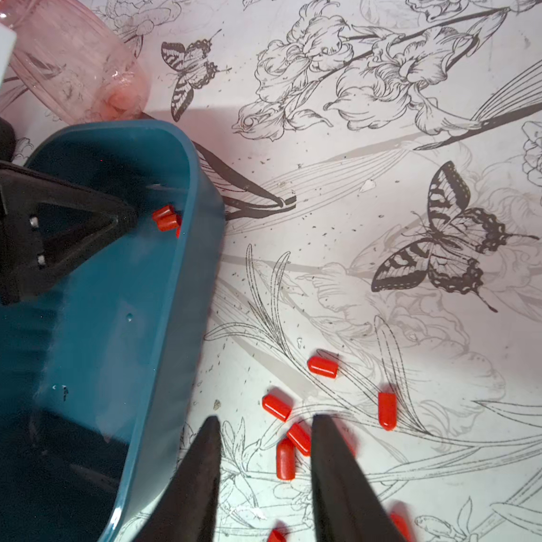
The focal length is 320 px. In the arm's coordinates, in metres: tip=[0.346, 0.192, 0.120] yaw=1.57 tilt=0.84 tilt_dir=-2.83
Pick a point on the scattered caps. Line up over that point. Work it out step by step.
Scattered caps: pixel (298, 439)
Going straight down, the gripper lands at: (325, 401)
Error right in the picture: about -0.016 m
Error up in the picture: about -0.020 m
Picture right, in the arm's axes = (cos(yaw), sin(yaw)) = (cos(1.57), sin(1.57)) = (0.001, 1.000)
Picture up, in the arm's axes = (-sin(yaw), cos(yaw)) = (-1.000, 0.001)
Move = error right * picture right + error up * picture up = -0.016 * (0.001, 1.000) + (-0.020) * (-1.000, 0.001) = (0.020, -0.016) m
New position = tip + move = (0.346, 0.192) + (0.020, -0.016) = (0.366, 0.176) m
Distance to move = sqrt(0.020^2 + (-0.016)^2) = 0.026 m
Lined up before moving (within 0.02 m)? 0.026 >= 0.02, so no
